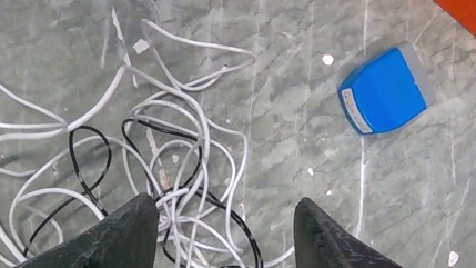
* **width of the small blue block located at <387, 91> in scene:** 5.6cm
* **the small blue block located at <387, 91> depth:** 28.1cm
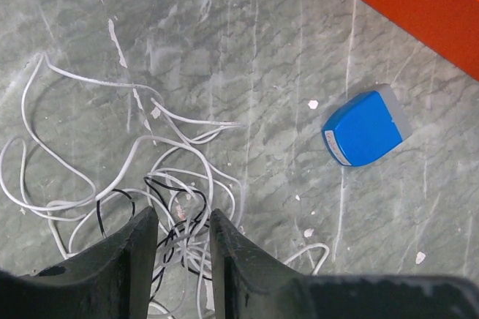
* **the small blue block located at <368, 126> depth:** 21.5cm
